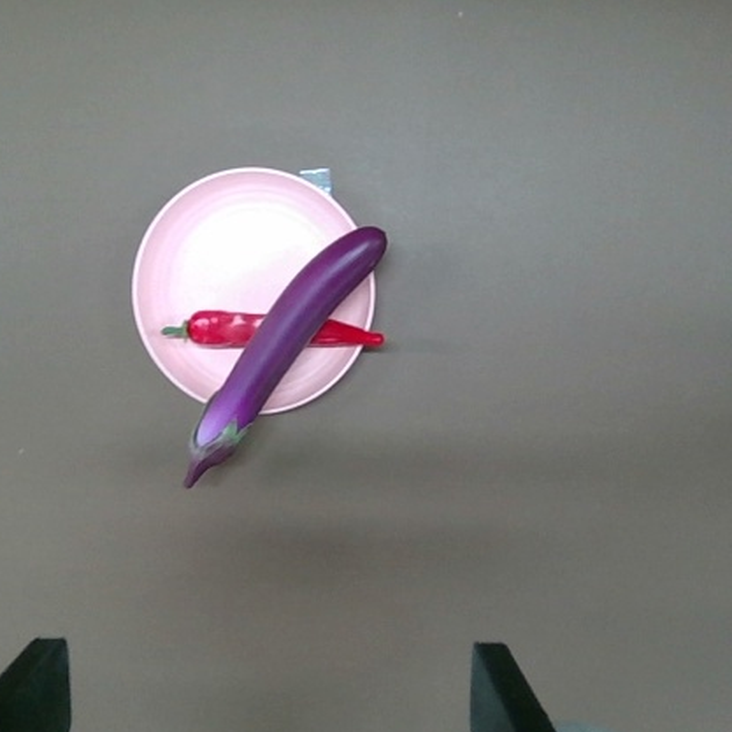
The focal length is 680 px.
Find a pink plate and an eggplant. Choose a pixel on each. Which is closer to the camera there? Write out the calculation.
Pink plate: pixel (230, 241), depth ~ 56.0 cm
Eggplant: pixel (348, 260), depth ~ 50.8 cm
Compare the depths: 50.8 < 56.0
Closer: eggplant
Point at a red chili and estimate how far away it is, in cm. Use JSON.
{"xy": [215, 329], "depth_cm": 54.9}
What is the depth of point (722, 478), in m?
0.565
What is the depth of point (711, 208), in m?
0.536
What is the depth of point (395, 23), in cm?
53.4
